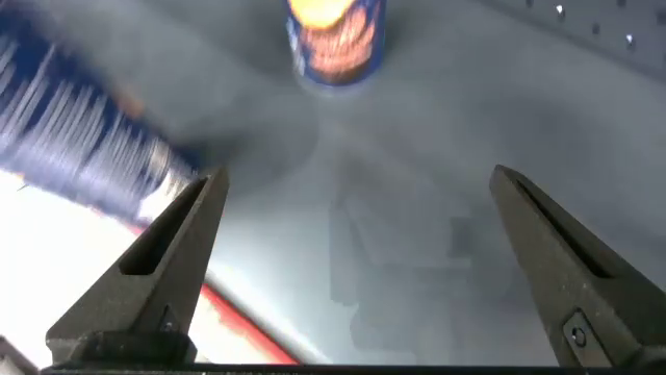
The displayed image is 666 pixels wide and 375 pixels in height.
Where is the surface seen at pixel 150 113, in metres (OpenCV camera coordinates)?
(-0.134, -0.055, 0.253)

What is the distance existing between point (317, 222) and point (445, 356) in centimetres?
10.4

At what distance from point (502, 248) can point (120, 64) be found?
0.31 metres

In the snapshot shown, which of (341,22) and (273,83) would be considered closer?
(341,22)

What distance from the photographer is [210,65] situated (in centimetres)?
26.4

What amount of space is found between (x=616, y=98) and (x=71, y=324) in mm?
312

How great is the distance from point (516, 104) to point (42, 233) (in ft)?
1.13

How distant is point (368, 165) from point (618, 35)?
0.20 metres

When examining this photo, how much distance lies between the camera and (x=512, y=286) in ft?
0.64

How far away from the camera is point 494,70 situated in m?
0.25

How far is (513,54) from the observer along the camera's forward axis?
0.25m

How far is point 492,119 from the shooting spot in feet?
0.77

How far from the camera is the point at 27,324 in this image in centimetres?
22.1

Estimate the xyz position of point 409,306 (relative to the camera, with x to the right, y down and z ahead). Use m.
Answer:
(0.045, 0.068, 0.194)

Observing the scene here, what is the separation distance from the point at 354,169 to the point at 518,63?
14.7 centimetres

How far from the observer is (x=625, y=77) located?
240 mm

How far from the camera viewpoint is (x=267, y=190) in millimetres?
224

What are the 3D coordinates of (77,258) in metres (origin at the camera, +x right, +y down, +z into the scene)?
(-0.173, 0.048, 0.232)

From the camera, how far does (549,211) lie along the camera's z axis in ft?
0.31
